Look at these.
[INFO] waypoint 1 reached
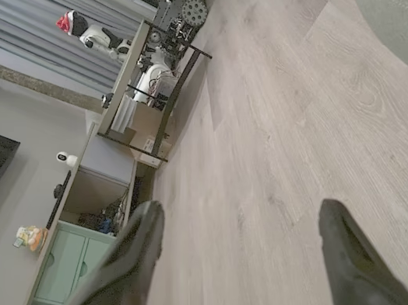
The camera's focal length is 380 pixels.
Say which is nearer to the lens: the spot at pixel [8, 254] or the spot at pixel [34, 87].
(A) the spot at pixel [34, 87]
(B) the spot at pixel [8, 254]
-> B
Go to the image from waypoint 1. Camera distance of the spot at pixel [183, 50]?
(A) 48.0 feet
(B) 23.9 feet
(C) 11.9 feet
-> C
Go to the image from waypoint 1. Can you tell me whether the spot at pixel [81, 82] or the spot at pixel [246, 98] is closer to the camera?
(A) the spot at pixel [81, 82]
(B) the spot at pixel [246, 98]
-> B
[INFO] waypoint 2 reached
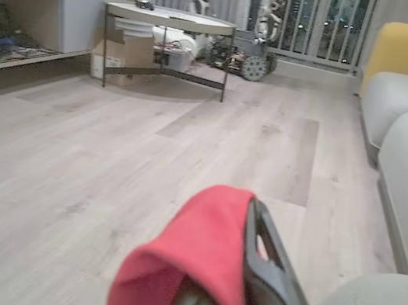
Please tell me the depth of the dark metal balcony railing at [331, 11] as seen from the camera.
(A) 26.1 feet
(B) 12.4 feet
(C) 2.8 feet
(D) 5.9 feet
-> B
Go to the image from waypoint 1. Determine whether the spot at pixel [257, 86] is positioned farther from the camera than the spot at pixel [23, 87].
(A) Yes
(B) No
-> B
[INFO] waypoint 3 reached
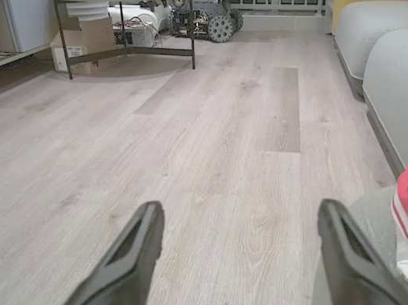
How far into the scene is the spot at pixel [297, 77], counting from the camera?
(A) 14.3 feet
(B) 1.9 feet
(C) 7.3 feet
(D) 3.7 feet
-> C
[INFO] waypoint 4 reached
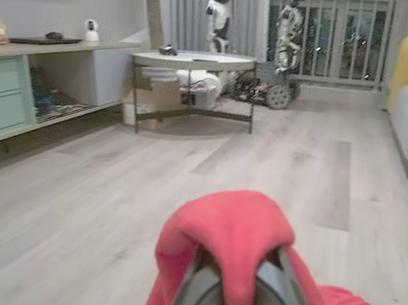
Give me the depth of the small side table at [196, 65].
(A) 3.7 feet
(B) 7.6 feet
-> B
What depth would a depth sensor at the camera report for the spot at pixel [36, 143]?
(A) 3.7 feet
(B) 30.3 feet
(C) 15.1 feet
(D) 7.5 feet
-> D
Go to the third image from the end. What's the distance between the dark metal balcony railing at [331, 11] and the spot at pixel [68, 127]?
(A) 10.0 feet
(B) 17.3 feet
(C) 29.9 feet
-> A
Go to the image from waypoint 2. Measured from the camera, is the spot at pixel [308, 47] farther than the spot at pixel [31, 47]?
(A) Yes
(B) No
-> A
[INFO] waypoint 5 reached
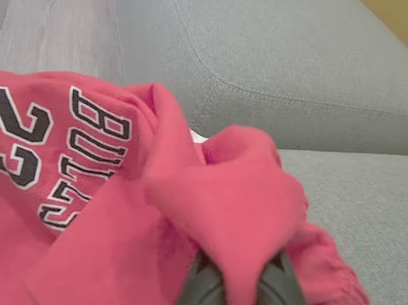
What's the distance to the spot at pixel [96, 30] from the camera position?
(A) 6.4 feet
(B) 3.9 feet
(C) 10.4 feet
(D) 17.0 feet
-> B
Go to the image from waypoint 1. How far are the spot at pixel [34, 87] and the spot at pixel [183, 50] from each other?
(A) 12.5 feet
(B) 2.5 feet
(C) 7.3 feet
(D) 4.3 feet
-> D
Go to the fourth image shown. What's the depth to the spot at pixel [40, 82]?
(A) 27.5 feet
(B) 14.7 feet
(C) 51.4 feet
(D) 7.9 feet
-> D
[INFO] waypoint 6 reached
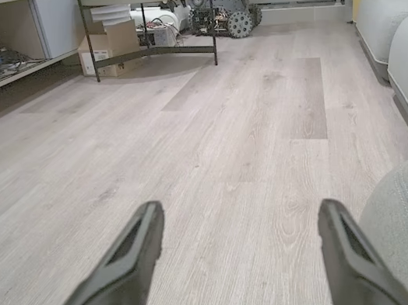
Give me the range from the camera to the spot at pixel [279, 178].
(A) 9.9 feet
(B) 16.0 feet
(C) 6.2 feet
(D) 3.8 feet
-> D
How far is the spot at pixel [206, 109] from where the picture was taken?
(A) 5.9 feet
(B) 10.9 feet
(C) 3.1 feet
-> A
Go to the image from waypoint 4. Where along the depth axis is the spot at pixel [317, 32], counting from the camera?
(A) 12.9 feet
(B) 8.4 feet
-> A
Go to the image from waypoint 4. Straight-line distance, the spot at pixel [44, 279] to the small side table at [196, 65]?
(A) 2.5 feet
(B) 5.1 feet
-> B
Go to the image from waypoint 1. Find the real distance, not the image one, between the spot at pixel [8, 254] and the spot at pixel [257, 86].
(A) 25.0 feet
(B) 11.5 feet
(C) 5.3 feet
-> C
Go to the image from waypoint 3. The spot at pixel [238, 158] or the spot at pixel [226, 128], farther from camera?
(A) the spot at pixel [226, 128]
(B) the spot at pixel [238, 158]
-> A
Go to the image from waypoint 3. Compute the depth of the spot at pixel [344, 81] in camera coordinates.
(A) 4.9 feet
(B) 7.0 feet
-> B
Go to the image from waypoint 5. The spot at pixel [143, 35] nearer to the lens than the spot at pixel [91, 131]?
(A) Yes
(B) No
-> B
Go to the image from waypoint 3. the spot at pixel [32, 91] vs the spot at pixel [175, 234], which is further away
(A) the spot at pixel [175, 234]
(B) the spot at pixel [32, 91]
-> B
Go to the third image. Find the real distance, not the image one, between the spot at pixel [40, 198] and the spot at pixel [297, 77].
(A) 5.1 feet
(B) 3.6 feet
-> A
